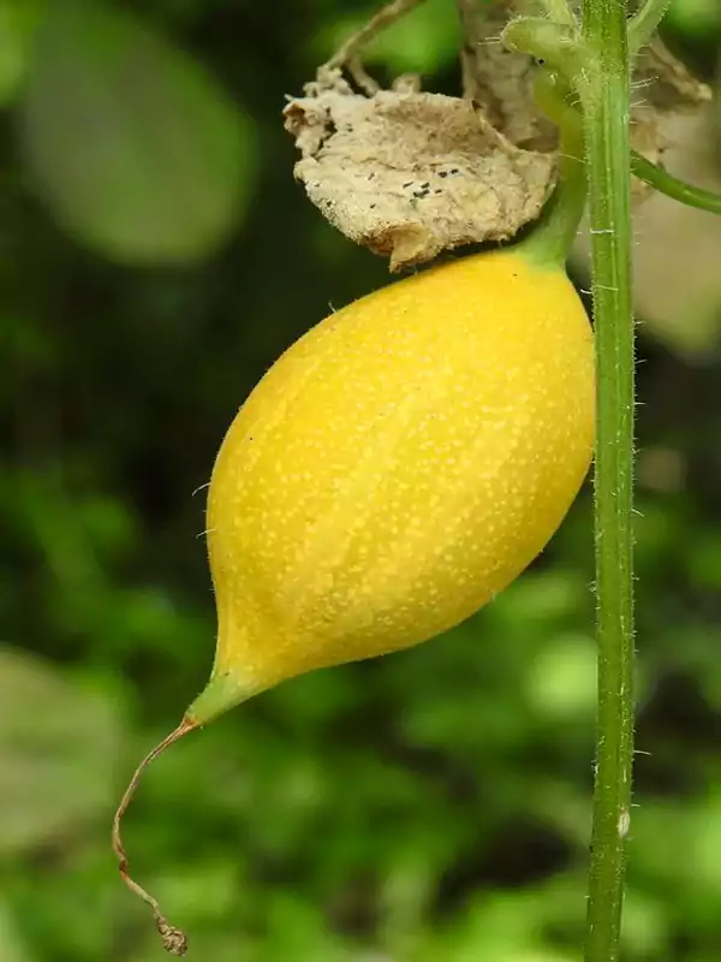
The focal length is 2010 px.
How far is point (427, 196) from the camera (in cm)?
18.8
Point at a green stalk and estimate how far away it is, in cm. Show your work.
Location: (568, 178)
Edges: (554, 265), (564, 82)
Apparent size = sqrt((564 - 554)^2 + (265 - 82)^2) = 183 px
Real size ≈ 1.7 cm
Depth = focal length * real size / apparent size = 2010 * 1.7 / 183 = 18.7 cm
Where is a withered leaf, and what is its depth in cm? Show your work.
Location: (415, 171)
Edges: (287, 128), (542, 205)
Apparent size = sqrt((542 - 287)^2 + (205 - 128)^2) = 266 px
Real size ≈ 2.5 cm
Depth = focal length * real size / apparent size = 2010 * 2.5 / 266 = 18.9 cm
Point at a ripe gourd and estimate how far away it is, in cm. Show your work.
Location: (389, 476)
Edges: (113, 843), (558, 260)
Apparent size = sqrt((558 - 113)^2 + (843 - 260)^2) = 733 px
Real size ≈ 6.6 cm
Depth = focal length * real size / apparent size = 2010 * 6.6 / 733 = 18.1 cm
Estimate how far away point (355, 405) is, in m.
0.180
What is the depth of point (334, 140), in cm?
19.4
